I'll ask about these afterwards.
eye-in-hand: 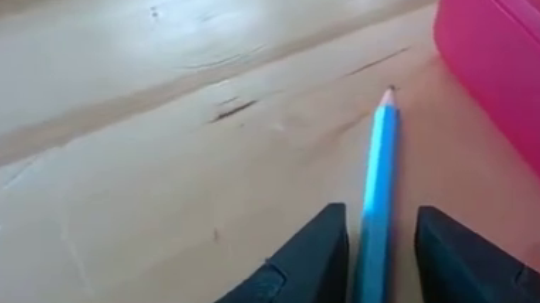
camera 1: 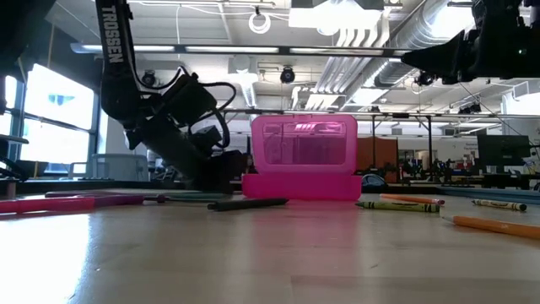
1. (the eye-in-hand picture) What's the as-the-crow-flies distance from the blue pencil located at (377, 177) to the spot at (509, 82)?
4.1 cm
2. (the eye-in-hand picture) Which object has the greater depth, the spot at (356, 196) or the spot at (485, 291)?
the spot at (356, 196)
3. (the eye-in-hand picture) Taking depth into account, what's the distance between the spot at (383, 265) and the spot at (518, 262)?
3.4 cm
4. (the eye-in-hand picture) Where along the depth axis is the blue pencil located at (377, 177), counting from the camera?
11.2 cm
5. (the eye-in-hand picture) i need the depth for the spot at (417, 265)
10.1 cm
